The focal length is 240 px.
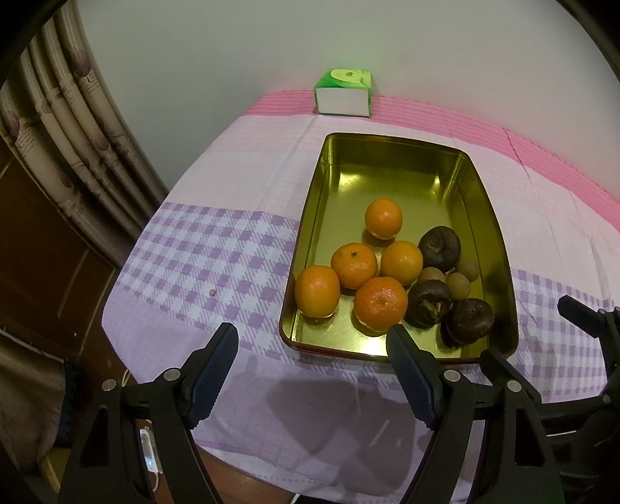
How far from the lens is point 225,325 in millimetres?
102

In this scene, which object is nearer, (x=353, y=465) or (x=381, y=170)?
(x=353, y=465)

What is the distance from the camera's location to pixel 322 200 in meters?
0.25

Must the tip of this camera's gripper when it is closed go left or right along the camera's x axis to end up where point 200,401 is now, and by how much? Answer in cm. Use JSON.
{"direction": "left", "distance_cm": 3.8}

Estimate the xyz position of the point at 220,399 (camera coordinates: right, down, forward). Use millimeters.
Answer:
(-74, 112, 162)

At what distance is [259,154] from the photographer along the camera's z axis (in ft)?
1.04

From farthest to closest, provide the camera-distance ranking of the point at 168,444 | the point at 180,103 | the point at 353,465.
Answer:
1. the point at 180,103
2. the point at 353,465
3. the point at 168,444

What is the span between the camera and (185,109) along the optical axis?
0.54m

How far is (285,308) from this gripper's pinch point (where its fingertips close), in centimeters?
2.6

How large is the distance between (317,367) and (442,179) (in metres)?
0.26

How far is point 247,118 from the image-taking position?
393mm

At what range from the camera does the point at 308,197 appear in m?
0.19

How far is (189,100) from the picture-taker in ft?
1.68

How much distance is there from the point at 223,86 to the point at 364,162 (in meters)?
0.48

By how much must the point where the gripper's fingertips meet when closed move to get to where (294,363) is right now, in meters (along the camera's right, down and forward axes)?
(-0.013, 0.044, 0.044)

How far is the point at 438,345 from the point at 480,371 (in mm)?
50

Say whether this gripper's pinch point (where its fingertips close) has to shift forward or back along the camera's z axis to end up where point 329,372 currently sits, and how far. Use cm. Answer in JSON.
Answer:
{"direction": "forward", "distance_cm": 3.8}

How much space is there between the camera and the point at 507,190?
0.25m

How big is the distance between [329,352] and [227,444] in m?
0.12

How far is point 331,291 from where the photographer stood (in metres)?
0.17

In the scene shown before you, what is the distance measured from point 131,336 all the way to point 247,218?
18.7cm

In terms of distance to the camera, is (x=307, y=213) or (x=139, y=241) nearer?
(x=307, y=213)

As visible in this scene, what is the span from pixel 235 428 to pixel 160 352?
0.334 ft

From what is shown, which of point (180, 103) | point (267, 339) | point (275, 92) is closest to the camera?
point (267, 339)

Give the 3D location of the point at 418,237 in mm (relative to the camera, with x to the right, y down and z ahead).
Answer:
(108, -26, 221)

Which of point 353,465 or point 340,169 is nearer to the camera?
point 353,465

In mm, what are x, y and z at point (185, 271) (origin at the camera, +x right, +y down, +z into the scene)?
(-133, 10, 229)
